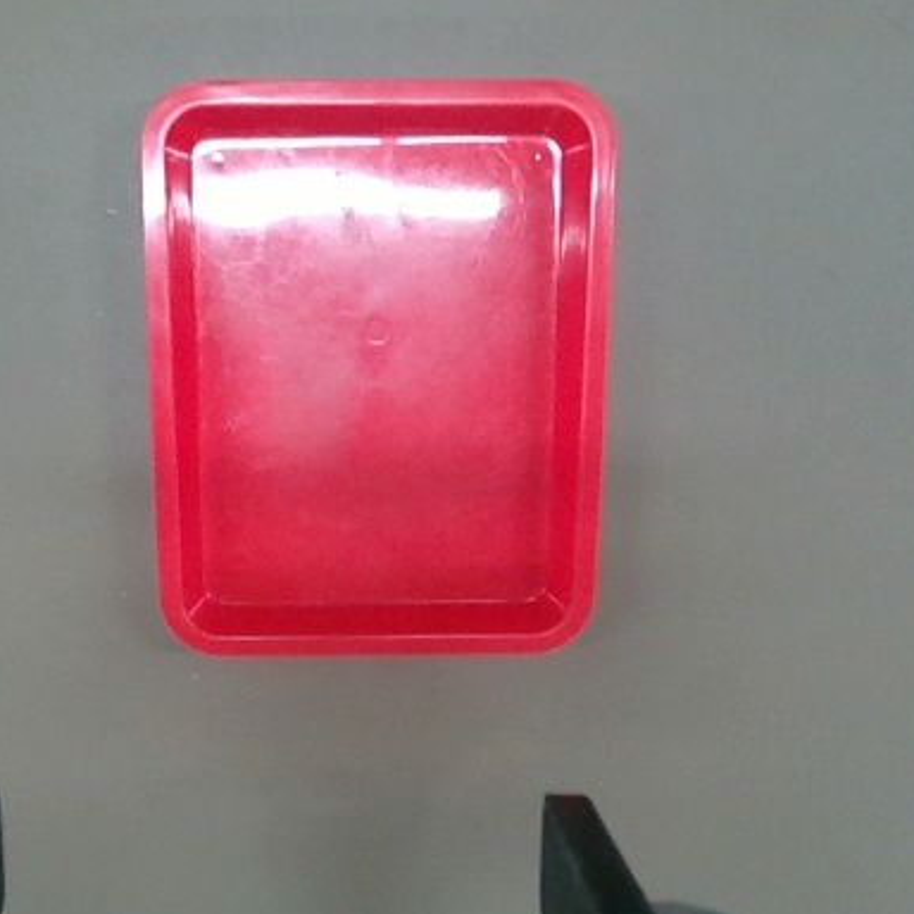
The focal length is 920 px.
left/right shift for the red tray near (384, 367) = 4.1 centimetres right.
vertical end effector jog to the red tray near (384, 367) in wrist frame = 8.0 centimetres up.
